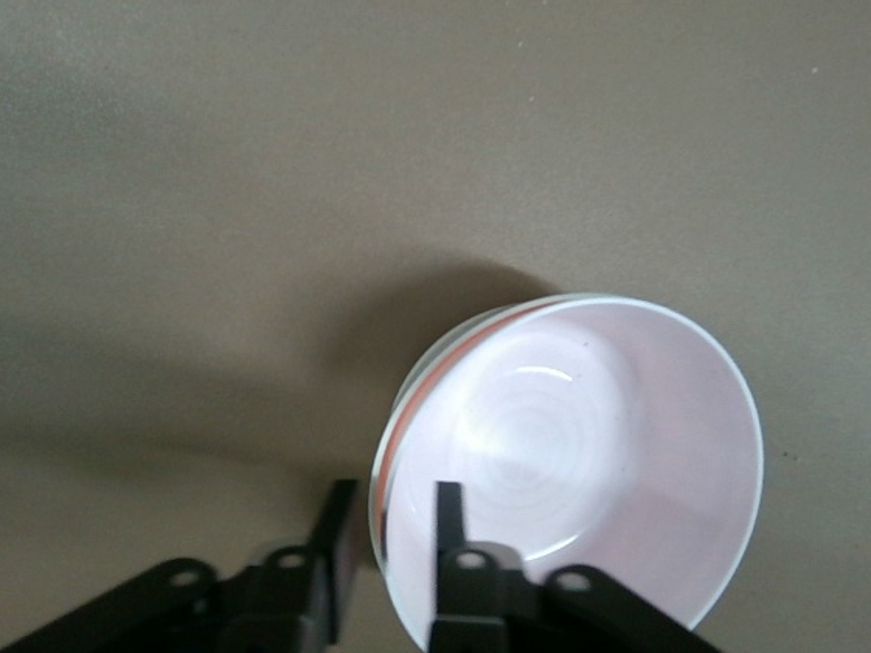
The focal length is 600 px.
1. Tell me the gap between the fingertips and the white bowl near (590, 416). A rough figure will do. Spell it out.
eight centimetres
